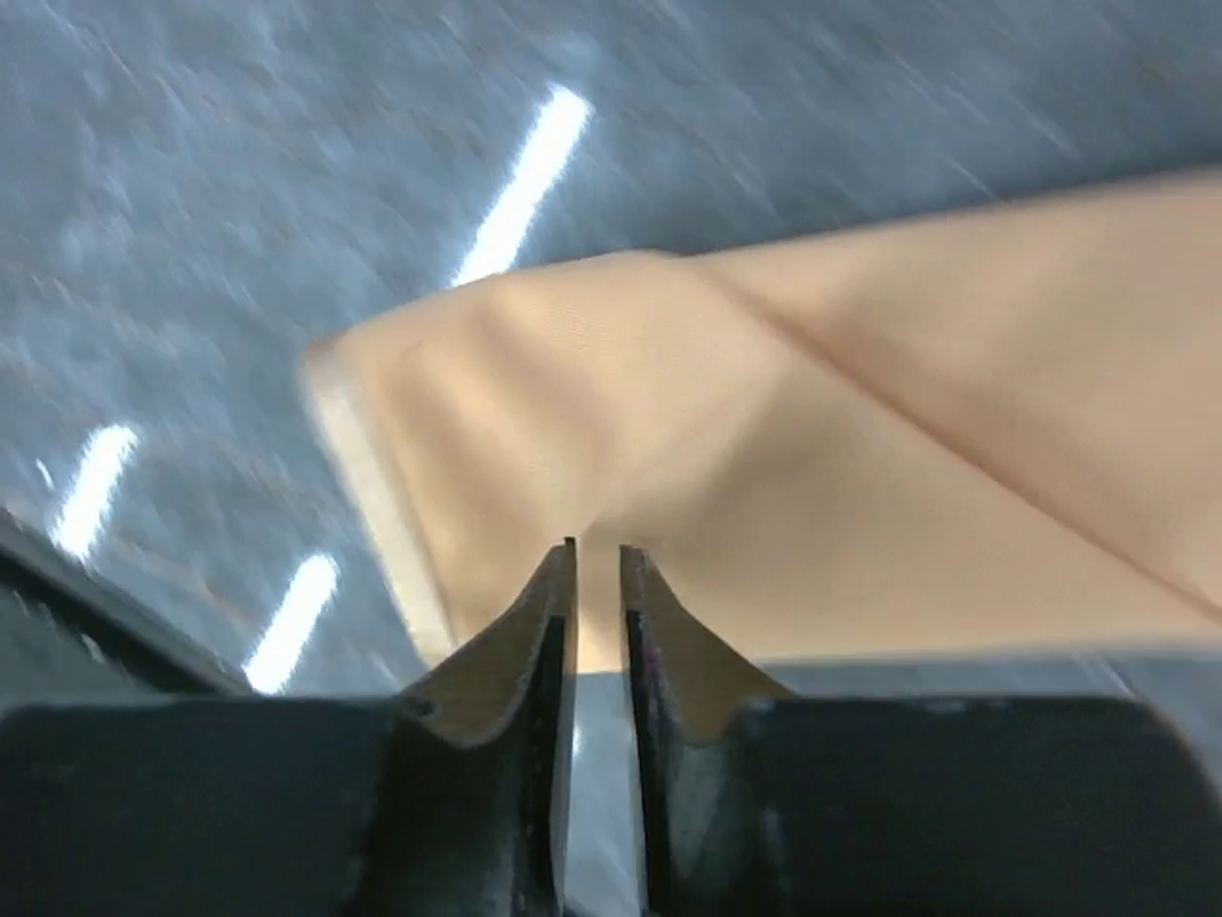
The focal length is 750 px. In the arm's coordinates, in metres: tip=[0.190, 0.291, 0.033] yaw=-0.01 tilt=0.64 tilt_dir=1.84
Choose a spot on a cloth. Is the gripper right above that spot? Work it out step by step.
Cloth: pixel (909, 438)
Going straight down, the gripper lands at: (606, 549)
Error right in the image: about 0.059 m
Error up in the image: about 0.026 m
Image right, in the arm's axes = (cos(yaw), sin(yaw)) = (cos(-0.01), sin(-0.01)) = (1.000, -0.010)
Image up, in the arm's axes = (-sin(yaw), cos(yaw)) = (0.010, 1.000)
Move = error right * image right + error up * image up = 0.059 * (1.000, -0.010) + 0.026 * (0.010, 1.000) = (0.059, 0.025) m
Goal = tip + move = (0.190, 0.291) + (0.059, 0.025) = (0.249, 0.316) m
Length of the move = sqrt(0.059^2 + 0.025^2) = 0.064 m
Lined up (within 0.02 m)? 0.064 >= 0.02, so no
